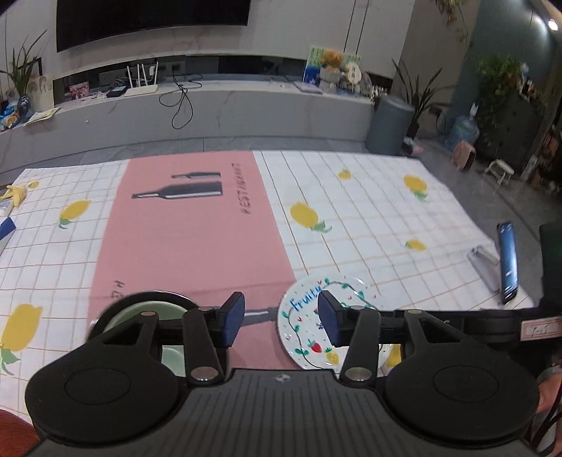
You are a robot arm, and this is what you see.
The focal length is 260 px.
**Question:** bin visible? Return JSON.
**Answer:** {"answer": true}

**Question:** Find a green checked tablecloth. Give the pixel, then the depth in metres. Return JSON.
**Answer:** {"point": null, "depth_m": null}

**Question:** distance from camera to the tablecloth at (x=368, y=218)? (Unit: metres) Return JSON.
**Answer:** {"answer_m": 0.484}

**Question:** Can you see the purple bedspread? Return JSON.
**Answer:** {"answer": false}

